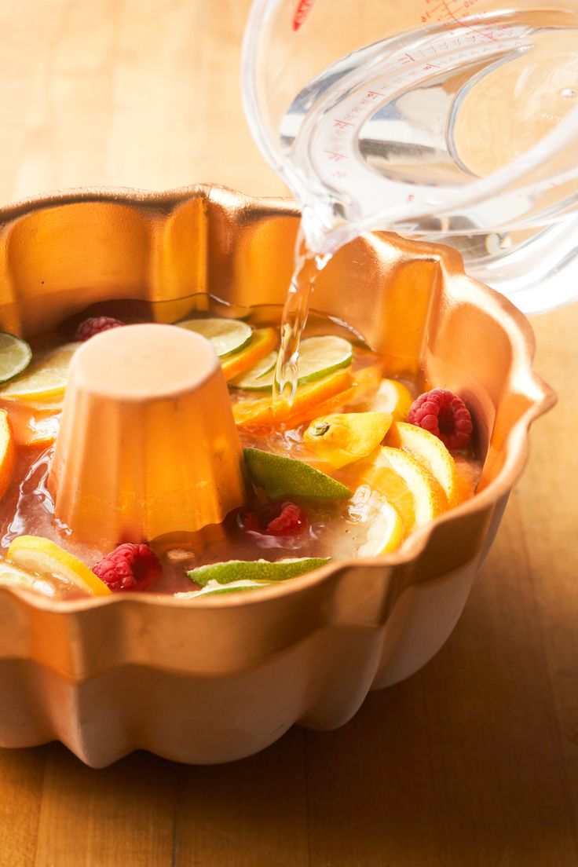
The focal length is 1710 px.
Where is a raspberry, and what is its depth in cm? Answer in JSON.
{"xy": [276, 519], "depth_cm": 63.7}
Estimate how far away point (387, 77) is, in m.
0.684
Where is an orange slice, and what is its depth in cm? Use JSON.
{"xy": [298, 407], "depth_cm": 69.0}
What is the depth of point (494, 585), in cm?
65.8
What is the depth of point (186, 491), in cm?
63.3
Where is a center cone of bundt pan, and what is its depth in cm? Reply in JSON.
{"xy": [145, 439], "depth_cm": 61.8}
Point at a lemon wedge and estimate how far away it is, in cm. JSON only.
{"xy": [53, 563], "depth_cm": 58.3}
